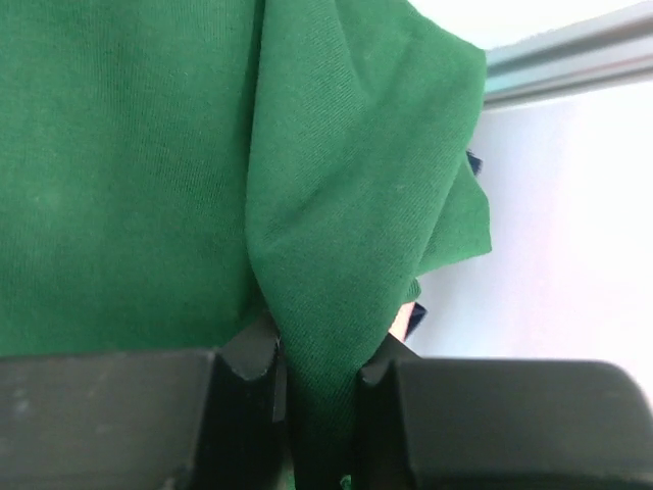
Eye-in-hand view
Checking: how far is the surface at <86, 170> from my camera right now? Report lengths in cm. 11.9 cm
Tell me the distance between the surface at <48, 75> and the surface at <390, 265>. Report lengths in cm. 11.1 cm
Tell me how far into the scene the surface at <323, 167> sits, measured from the camera. Report lengths in cm. 11.3 cm
Find the distance between the surface at <86, 170> and the surface at <323, 167>. Report lengths in cm. 7.2 cm
Would you say the surface at <146, 15> sits under 8 cm away from the camera? True or false? false
Which is farther from the spot the photo was taken from, the surface at <230, 83> or the surface at <390, 265>? the surface at <230, 83>
please estimate depth for the surface at <48, 75>
Report lengths in cm. 11.4 cm
How far away from the viewer does the surface at <536, 40> sit? Report lengths in cm. 22.2 cm
